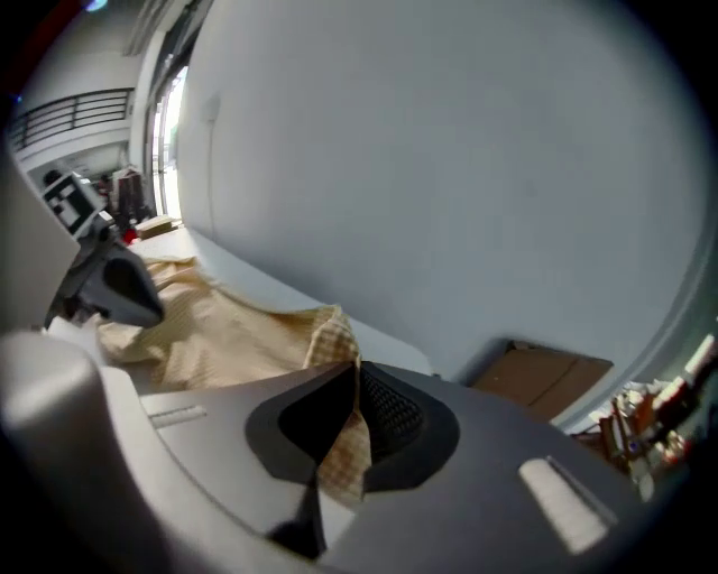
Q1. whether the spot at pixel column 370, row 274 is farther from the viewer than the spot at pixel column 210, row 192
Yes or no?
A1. no

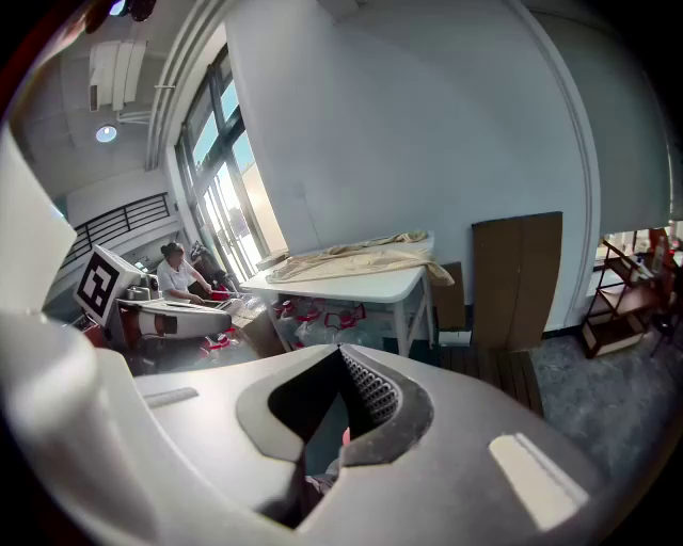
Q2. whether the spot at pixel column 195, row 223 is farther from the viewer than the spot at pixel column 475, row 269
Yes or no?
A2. yes

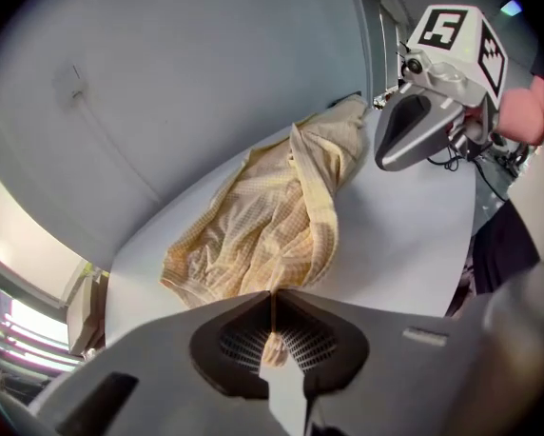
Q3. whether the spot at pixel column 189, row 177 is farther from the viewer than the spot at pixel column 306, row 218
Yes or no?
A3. yes

